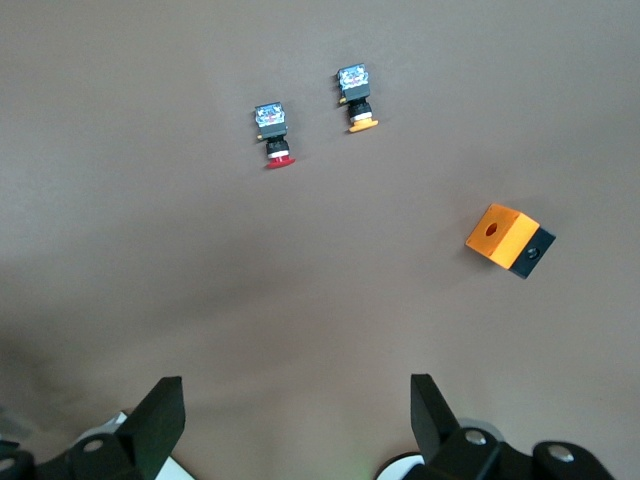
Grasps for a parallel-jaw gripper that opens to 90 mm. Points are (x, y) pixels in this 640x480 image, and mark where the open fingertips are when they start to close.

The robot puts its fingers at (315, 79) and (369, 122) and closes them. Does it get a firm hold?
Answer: No

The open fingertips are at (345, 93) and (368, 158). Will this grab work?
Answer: No

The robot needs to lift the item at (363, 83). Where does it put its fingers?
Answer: [[331, 105], [375, 93]]

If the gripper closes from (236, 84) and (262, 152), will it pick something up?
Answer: No

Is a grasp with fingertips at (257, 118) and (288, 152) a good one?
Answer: No

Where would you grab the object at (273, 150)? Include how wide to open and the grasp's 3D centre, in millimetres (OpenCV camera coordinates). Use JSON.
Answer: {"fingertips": [[251, 140], [295, 131]], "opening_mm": 58, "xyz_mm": [-64, -138, 505]}

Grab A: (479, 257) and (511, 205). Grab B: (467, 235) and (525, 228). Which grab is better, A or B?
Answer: A

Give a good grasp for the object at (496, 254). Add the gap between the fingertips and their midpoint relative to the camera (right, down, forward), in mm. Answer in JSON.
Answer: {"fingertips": [[490, 267], [528, 213]], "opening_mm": 89, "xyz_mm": [261, -1, 537]}

